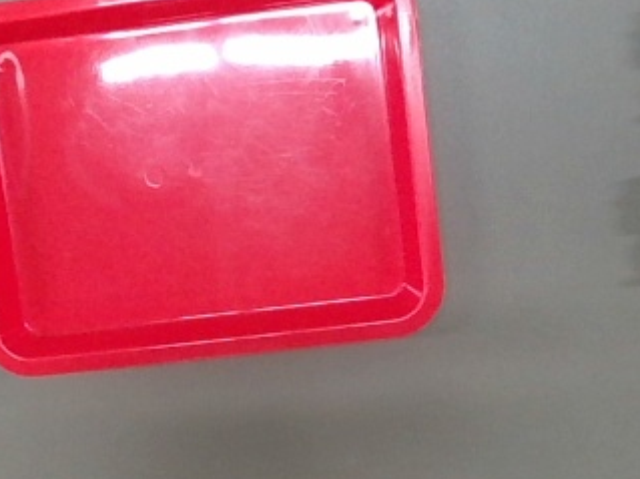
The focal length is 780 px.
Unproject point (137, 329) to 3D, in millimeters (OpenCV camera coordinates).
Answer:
(-136, 67, 569)

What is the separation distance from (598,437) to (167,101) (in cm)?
40.4

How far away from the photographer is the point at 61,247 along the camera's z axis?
56.5 centimetres

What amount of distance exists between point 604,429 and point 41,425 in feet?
1.388

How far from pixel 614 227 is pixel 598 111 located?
0.278 ft

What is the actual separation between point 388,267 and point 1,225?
284 millimetres

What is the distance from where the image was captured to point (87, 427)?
582 millimetres

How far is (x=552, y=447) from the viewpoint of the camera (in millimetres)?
592

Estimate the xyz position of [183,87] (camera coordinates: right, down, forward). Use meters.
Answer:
(-0.099, -0.110, 0.555)

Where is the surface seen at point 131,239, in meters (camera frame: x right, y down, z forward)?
(-0.140, 0.000, 0.566)

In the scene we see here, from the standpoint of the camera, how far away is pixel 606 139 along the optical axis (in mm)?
569

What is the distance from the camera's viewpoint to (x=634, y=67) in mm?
564

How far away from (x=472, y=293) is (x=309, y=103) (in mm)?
183

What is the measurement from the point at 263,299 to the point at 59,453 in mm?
198

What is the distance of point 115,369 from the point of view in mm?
577

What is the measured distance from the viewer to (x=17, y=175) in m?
0.558

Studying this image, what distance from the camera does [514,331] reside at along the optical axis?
0.582 meters

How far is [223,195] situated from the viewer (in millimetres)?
564
